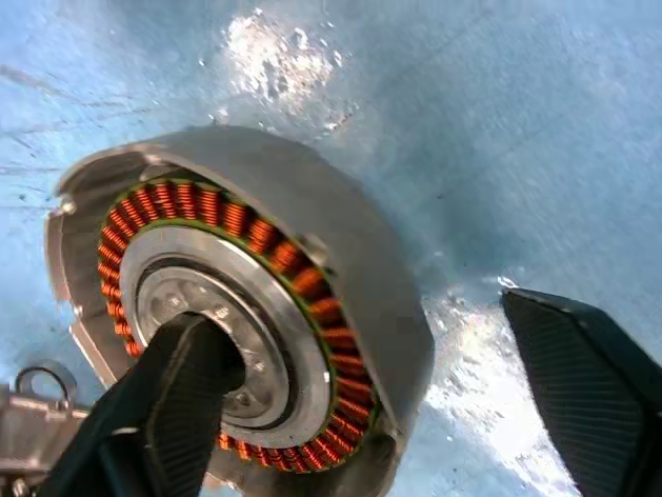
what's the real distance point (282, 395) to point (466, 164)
Straight line: 0.070 m.
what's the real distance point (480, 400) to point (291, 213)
Straight line: 0.085 m.
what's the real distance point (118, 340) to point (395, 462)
Straight line: 0.092 m.
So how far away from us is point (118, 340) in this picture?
0.131 m, roughly.
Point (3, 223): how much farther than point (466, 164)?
Looks like 0.027 m.
